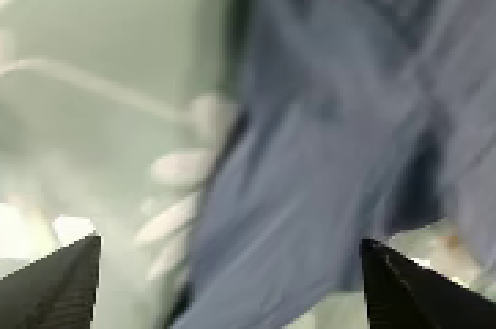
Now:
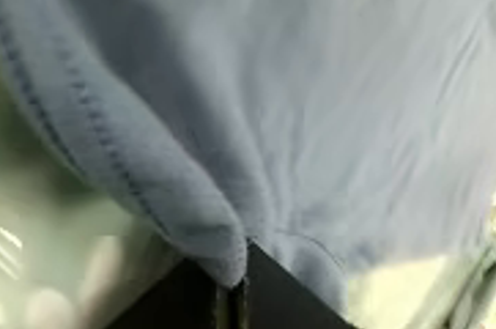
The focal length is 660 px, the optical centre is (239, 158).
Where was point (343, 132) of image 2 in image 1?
[485, 55]
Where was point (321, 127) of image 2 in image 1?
[476, 35]
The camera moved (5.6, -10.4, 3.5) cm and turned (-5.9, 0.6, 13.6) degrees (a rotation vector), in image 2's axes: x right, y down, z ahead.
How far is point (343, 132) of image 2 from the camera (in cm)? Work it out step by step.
Same point in image 1: (485, 55)
Lens distortion: small
Without the rotation = (485, 55) rotated by (5.9, -0.6, -13.6) degrees = (444, -71)
Disparity in y = -71 - 132 = -203 px
Pixels from centre = -71 - 158 = -229 px
Depth = (focal length * move down - pixels from centre * move ahead) / disparity = (660 * (-10.4) - (-229) * 3.5) / (-203) = (-6864 - (-801.5)) / (-203) = -6062.5 / (-203) = 29.9 cm
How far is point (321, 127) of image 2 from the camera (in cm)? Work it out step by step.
Same point in image 1: (476, 35)
Lens distortion: small
Without the rotation = (476, 35) rotated by (5.9, -0.6, -13.6) degrees = (431, -89)
Disparity in y = -89 - 127 = -216 px
Pixels from centre = -89 - 158 = -247 px
Depth = (focal length * move down - pixels from centre * move ahead) / disparity = (660 * (-10.4) - (-247) * 3.5) / (-216) = (-6864 - (-864.5)) / (-216) = -5999.5 / (-216) = 27.8 cm
